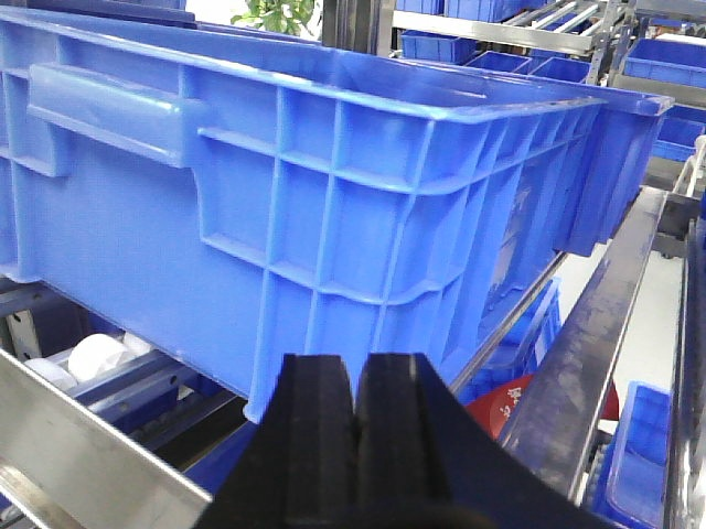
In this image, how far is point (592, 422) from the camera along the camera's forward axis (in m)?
0.282

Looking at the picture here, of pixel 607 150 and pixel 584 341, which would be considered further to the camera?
pixel 607 150

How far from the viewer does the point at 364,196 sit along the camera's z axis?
0.215m

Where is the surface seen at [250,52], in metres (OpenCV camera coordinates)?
(-0.102, -0.196, 0.555)

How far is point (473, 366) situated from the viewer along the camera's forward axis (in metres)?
0.339

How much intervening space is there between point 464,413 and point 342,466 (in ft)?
0.077

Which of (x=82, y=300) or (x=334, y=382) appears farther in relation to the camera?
(x=82, y=300)

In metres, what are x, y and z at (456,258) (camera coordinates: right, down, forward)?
(0.050, 0.006, 0.262)

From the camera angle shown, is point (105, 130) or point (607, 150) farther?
point (607, 150)

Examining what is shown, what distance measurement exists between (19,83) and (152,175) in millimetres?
106

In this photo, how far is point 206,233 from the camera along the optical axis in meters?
0.256

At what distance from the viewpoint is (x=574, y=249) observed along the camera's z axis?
1.988ft

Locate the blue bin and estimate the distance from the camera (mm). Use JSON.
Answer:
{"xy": [332, 187], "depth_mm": 212}

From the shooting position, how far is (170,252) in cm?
28.1

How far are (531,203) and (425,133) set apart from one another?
0.815 feet

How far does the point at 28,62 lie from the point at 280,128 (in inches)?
7.00

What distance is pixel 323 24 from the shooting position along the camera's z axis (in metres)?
0.715

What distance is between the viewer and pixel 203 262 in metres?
0.270
